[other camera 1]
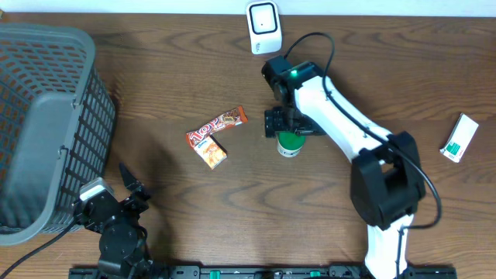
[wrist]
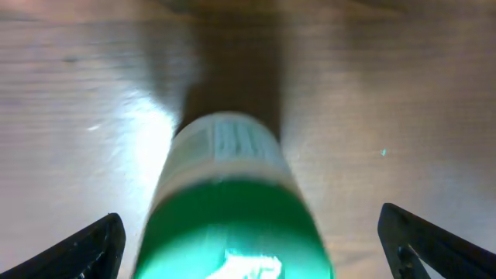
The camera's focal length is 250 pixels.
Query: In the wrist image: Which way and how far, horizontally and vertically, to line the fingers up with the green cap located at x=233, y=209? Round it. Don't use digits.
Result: left zero centimetres, up two centimetres
